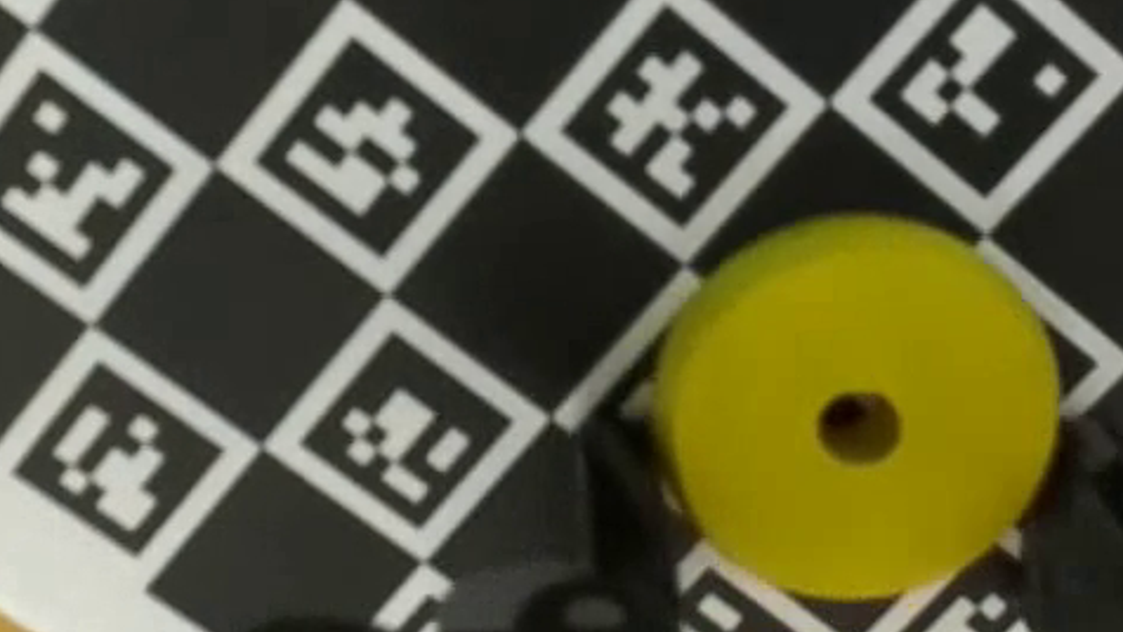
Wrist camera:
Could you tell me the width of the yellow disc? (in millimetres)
36 mm
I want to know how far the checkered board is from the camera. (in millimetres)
163 mm
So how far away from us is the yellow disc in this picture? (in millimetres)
157 mm
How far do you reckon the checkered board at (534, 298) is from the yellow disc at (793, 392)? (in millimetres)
26 mm
